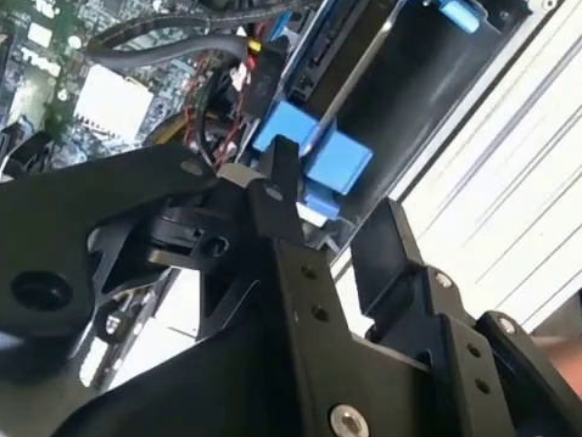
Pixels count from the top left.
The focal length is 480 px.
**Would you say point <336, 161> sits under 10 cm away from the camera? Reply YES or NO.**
NO.

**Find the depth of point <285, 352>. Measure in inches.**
2.9

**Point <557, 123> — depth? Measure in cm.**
36.1

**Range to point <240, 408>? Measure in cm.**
7.0

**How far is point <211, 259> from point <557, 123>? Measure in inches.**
13.7

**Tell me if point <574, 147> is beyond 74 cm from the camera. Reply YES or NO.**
NO.

